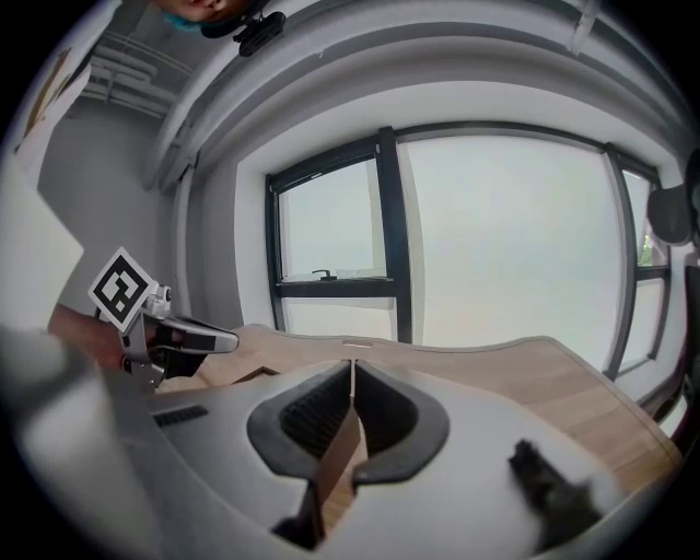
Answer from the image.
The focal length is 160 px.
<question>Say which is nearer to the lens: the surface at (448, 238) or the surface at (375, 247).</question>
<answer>the surface at (448, 238)</answer>
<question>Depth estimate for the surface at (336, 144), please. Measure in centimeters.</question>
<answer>88.1 cm</answer>
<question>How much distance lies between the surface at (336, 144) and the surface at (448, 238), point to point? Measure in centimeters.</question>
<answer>89.1 cm</answer>
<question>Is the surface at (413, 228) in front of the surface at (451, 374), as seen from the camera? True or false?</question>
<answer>false</answer>
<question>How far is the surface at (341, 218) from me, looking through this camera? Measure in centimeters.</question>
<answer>97.9 cm</answer>
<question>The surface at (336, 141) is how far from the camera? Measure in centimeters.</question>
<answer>84.8 cm</answer>
